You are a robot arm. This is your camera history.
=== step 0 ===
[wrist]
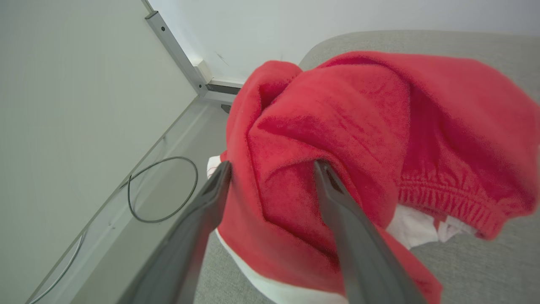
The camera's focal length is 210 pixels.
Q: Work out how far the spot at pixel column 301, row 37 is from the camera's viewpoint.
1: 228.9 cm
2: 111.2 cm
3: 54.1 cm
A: 3
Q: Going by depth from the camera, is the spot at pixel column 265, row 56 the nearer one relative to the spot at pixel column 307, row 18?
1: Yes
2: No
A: 2
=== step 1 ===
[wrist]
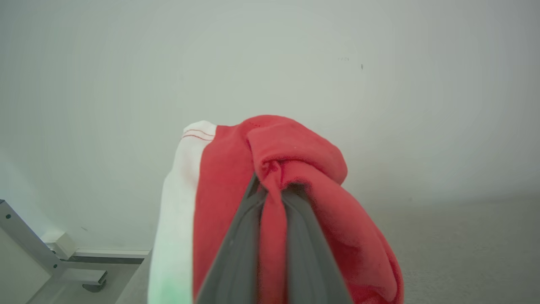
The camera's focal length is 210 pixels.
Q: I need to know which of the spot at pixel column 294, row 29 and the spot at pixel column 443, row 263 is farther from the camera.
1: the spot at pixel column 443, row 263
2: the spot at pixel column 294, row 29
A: 2
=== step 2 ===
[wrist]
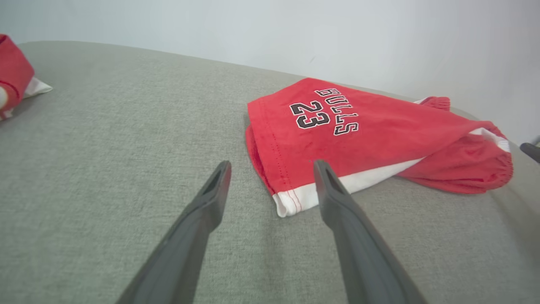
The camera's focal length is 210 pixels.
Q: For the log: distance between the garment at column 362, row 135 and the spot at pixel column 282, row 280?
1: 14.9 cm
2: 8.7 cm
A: 1
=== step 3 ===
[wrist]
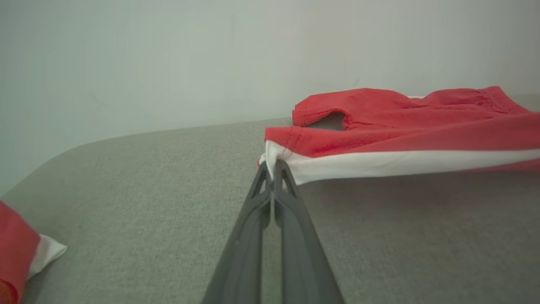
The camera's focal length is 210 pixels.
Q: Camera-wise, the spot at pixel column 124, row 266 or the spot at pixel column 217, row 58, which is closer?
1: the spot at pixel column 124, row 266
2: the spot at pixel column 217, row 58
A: 1
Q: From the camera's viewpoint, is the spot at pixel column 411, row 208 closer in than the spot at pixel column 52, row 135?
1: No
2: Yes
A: 2
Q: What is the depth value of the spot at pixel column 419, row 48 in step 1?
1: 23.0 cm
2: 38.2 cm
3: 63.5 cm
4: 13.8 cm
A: 2
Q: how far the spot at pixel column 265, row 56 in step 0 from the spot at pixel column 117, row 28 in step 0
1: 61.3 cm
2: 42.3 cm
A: 2
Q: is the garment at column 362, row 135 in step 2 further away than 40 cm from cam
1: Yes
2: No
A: 2
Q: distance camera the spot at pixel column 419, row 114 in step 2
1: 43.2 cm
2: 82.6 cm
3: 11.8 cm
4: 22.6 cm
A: 4
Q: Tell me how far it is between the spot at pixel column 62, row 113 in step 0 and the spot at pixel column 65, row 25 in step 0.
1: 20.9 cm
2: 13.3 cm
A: 1
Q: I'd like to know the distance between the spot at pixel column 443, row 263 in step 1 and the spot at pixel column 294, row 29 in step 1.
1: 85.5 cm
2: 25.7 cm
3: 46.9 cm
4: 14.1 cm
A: 3
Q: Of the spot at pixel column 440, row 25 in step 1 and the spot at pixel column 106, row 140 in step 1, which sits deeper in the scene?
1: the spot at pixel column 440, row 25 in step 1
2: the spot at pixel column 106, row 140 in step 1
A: 2
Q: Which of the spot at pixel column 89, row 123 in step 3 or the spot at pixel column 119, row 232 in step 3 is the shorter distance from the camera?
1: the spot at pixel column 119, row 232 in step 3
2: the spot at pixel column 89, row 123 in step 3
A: 1
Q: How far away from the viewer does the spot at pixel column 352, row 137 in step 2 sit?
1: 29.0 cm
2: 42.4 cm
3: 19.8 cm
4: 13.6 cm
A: 3
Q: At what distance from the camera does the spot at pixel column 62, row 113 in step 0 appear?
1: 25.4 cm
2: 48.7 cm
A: 2
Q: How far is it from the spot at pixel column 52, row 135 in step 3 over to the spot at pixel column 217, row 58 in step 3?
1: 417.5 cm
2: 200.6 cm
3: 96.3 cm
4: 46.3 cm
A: 4
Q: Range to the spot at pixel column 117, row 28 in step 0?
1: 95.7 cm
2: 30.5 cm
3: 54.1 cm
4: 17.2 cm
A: 3
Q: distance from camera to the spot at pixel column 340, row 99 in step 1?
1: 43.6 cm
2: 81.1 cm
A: 1
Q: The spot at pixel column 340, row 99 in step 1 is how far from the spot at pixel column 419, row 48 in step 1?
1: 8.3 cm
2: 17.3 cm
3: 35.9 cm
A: 2
